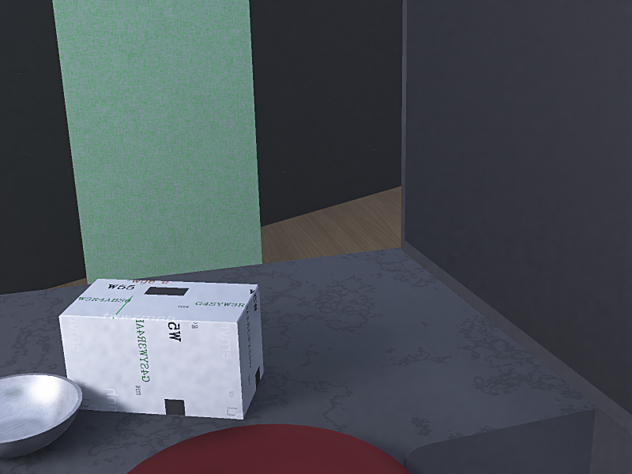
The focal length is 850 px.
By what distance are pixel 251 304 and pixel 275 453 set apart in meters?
0.119

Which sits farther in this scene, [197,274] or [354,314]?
[197,274]

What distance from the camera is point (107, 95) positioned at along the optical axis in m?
2.558

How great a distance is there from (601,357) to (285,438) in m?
0.214

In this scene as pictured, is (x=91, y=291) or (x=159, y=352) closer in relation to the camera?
(x=159, y=352)

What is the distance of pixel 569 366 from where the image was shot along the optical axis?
48.1 centimetres

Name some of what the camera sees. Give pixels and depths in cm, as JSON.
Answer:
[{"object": "box", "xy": [165, 347], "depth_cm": 59.5}]

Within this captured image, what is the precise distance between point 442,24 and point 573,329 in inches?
9.04

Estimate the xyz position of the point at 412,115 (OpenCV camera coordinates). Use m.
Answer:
(0.073, -0.092, 0.644)

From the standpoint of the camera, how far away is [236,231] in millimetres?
2799

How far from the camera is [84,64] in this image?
2.512 m

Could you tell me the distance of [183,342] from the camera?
23.29 inches

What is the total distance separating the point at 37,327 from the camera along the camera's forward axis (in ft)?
2.498

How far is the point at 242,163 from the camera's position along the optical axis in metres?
2.733

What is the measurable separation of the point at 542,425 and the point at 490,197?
15.9cm

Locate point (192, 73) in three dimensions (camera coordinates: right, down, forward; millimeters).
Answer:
(-378, -499, 2602)

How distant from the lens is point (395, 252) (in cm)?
91.9

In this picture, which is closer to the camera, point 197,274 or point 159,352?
point 159,352
